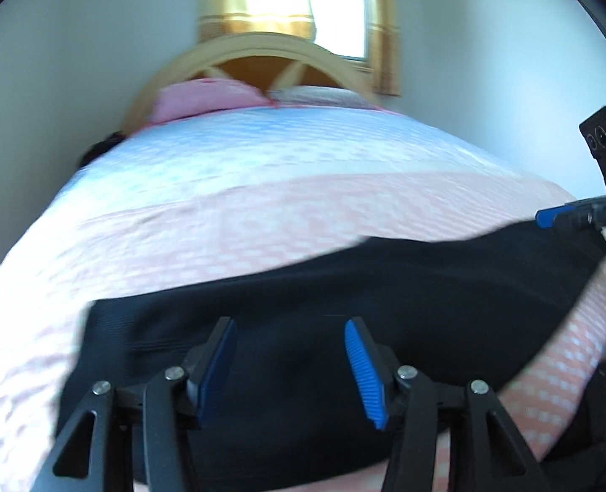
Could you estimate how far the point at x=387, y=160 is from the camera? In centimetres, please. 50.0
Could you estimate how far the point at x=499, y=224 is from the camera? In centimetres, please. 30.1
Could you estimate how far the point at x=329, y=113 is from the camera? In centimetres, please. 109.9
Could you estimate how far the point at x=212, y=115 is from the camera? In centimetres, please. 109.0
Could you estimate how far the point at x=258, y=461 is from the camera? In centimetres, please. 9.3
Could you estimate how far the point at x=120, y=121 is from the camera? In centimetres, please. 134.2
